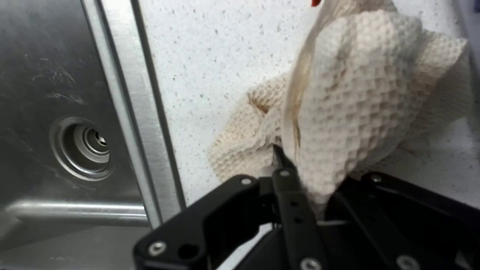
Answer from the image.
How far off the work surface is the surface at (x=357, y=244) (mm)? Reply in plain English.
Its height is 150 millimetres.
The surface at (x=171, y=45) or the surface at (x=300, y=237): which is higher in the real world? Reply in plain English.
It's the surface at (x=300, y=237).
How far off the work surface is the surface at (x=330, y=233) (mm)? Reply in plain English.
It's 146 millimetres up.
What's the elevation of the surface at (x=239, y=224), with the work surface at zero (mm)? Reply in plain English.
It's 131 millimetres up.
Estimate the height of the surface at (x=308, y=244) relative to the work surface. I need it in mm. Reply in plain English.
Its height is 159 millimetres.
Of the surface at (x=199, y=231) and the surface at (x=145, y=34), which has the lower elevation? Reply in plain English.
The surface at (x=145, y=34) is lower.
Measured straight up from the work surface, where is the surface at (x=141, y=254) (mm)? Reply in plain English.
Its height is 165 millimetres.
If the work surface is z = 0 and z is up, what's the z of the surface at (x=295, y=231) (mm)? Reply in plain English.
Its height is 154 millimetres.
